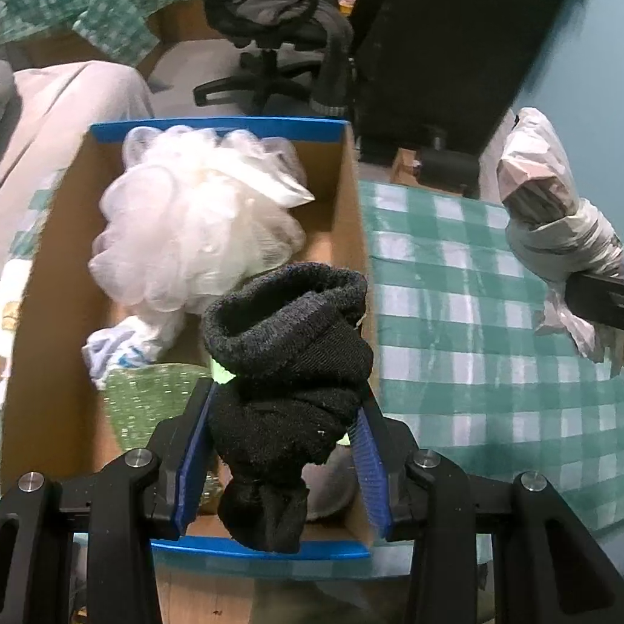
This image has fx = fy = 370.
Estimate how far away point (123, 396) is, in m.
0.229
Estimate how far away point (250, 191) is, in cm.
23.9
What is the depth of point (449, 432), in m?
0.291
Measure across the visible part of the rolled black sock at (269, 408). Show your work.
True size ≈ 4.2 cm
Edges: (208, 412), (362, 404)
Size in pixels = √((362 − 208)² + (412 − 404)²) = 154 px
